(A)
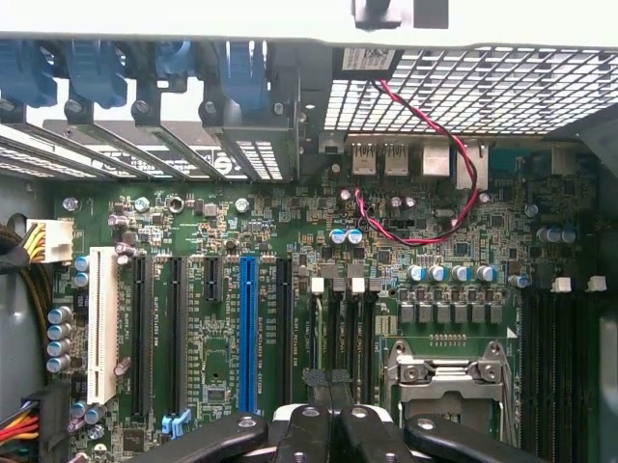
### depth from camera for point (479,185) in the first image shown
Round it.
0.20 metres, roughly.

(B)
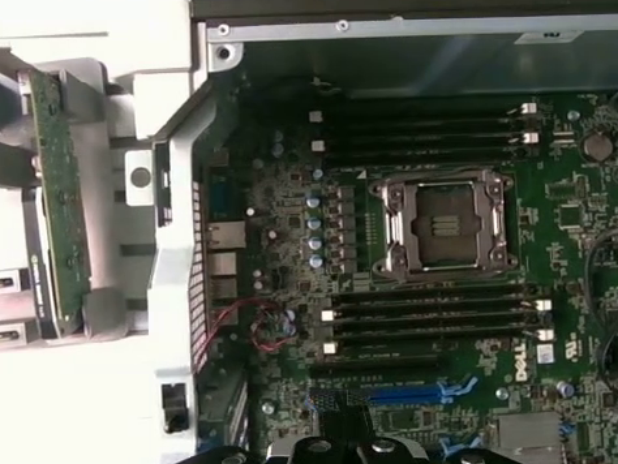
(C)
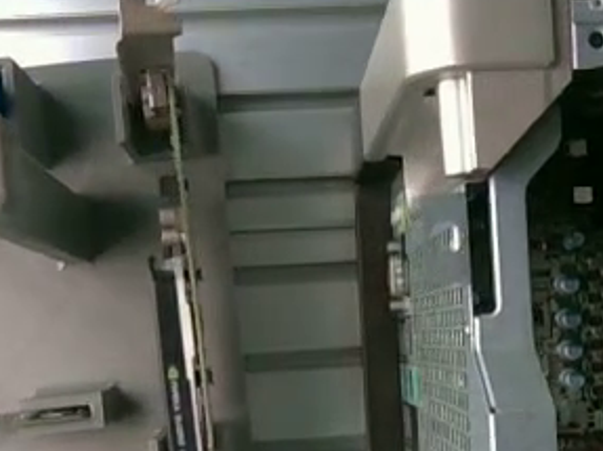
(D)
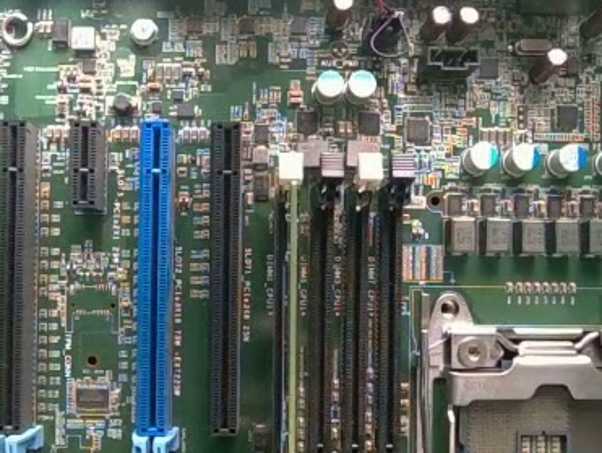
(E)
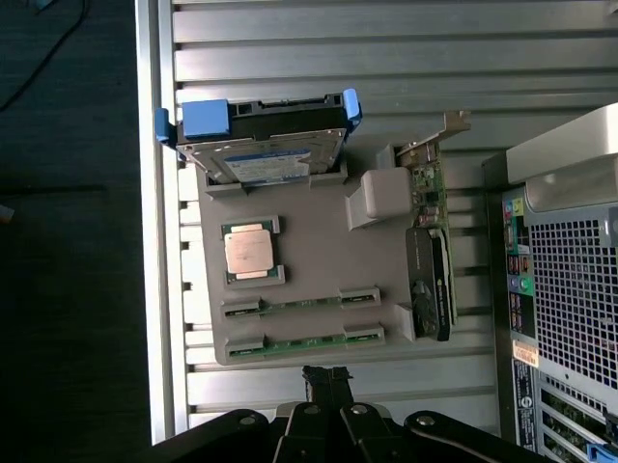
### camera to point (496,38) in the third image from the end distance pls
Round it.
It's 0.22 metres away.

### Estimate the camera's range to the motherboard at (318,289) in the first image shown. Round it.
0.20 metres from the camera.

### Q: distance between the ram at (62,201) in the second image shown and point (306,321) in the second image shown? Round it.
approx 0.18 metres

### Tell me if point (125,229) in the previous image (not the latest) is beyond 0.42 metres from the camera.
nope

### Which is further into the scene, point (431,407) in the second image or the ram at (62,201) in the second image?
Looks like point (431,407) in the second image.

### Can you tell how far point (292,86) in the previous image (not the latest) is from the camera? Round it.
Around 0.20 metres.

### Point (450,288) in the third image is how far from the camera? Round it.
0.25 metres.

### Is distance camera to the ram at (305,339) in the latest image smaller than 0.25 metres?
nope

